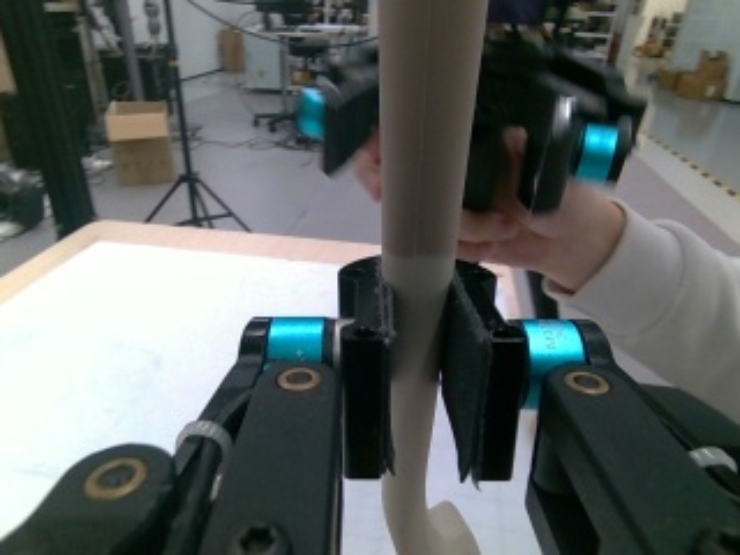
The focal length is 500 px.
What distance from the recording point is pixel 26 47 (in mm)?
1132

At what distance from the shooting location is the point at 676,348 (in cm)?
30.1

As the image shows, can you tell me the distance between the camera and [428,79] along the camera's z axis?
0.230 feet

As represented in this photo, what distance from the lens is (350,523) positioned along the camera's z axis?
303 millimetres

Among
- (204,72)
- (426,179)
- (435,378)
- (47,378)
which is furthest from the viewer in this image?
(204,72)

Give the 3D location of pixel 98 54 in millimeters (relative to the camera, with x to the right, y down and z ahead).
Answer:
(-1847, -1518, 3363)

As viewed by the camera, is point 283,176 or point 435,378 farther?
point 283,176

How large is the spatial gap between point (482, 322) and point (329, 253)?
21.94 inches

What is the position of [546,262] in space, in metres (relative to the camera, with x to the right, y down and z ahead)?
(0.103, -0.009, 0.294)

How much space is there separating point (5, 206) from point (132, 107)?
2.827 feet

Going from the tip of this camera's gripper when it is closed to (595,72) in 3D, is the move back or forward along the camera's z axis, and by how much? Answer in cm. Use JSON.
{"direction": "forward", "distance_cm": 7.4}

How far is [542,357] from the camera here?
0.263 feet

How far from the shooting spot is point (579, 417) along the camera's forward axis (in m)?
0.07

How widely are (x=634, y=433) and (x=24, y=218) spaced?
2.54m

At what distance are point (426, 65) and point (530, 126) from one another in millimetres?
135

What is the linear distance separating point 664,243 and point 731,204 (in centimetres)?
295.0

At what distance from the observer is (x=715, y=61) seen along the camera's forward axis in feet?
14.66

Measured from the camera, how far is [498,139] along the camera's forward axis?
0.775 feet

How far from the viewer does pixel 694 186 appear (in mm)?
2900

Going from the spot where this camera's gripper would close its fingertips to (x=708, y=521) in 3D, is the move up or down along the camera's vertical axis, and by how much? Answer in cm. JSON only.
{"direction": "down", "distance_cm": 1.6}

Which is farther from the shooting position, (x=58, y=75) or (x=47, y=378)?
(x=58, y=75)

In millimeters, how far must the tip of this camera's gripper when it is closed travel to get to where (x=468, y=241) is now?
161

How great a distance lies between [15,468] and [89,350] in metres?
0.13

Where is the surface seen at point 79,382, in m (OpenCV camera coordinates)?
(-0.234, 0.085, 0.399)

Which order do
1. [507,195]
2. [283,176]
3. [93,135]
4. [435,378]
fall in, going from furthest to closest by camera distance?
[93,135]
[283,176]
[507,195]
[435,378]

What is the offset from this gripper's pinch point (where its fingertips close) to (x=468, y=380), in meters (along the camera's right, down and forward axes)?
(0.009, 0.010, -0.029)

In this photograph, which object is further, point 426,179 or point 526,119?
point 526,119
